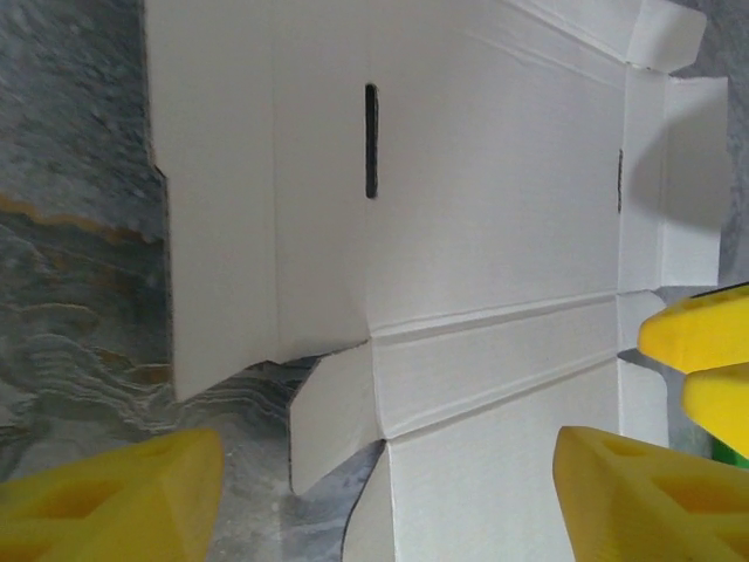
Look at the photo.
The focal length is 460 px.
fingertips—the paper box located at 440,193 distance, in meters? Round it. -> The gap between the jaw tips and the paper box located at 440,193 is about 0.13 m.
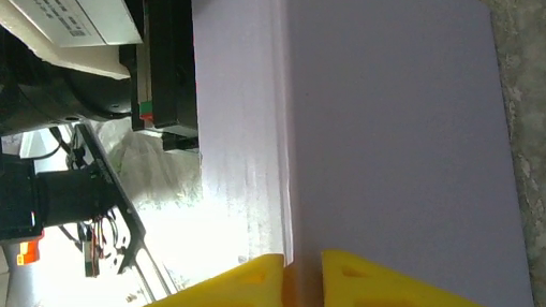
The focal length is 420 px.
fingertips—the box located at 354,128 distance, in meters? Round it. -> The gap between the jaw tips and the box located at 354,128 is about 0.04 m.
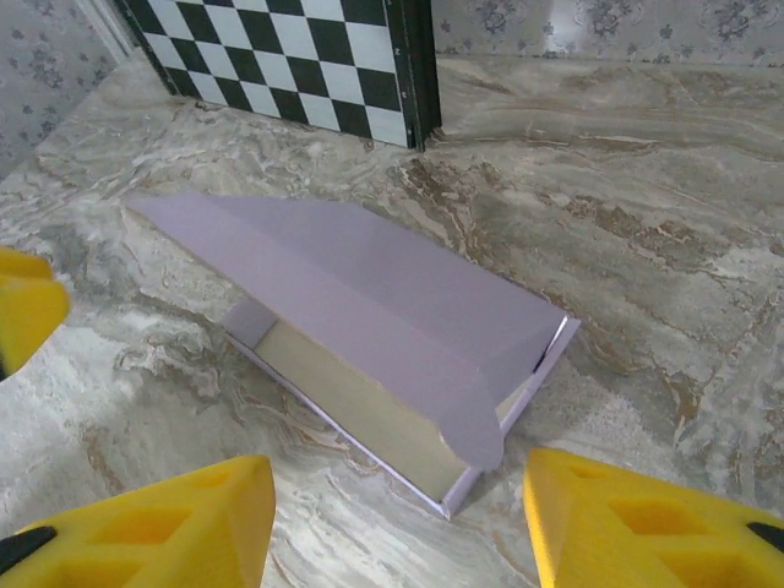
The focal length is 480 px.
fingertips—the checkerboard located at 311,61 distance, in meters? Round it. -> The gap between the jaw tips and the checkerboard located at 311,61 is about 0.43 m.
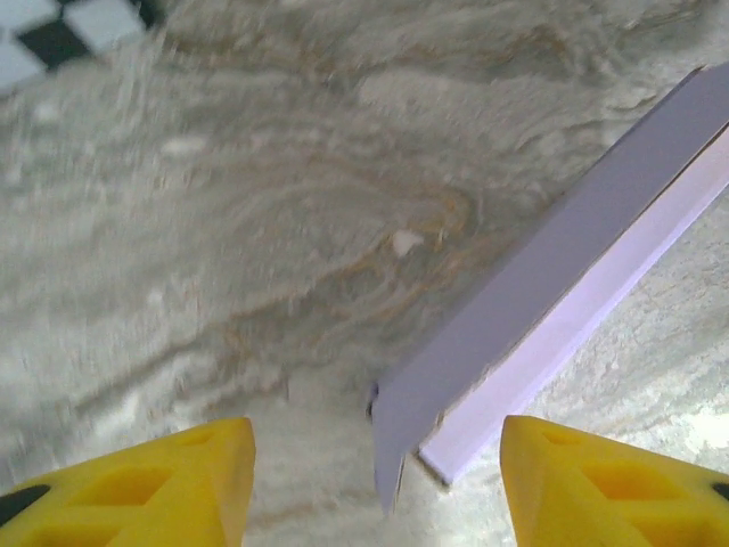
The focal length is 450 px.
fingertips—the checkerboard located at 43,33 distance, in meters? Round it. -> The gap between the jaw tips and the checkerboard located at 43,33 is about 0.38 m.
